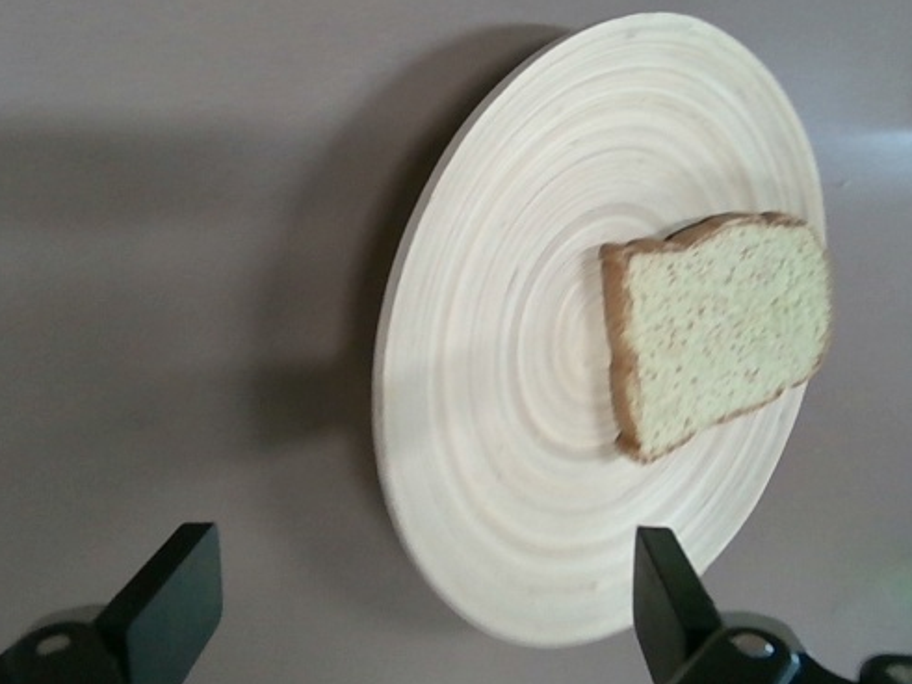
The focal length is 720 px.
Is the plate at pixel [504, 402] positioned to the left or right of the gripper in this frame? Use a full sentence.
To center on the plate at pixel [504, 402], the arm must translate right.
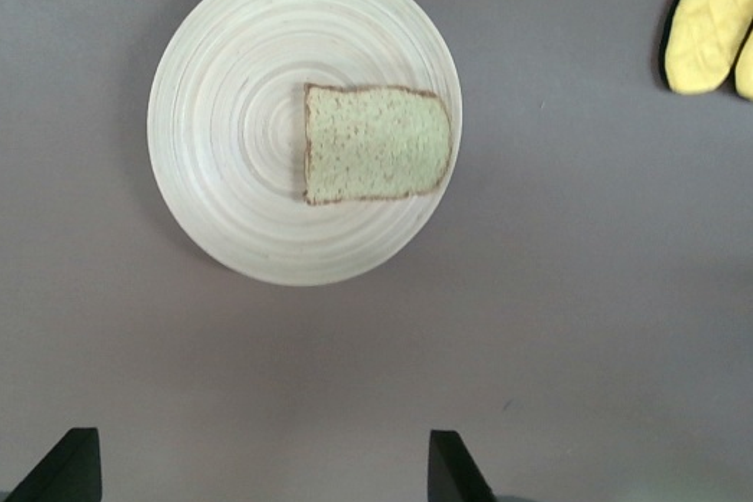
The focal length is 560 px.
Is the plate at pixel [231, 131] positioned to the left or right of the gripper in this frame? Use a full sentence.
To center on the plate at pixel [231, 131], the arm must translate left.
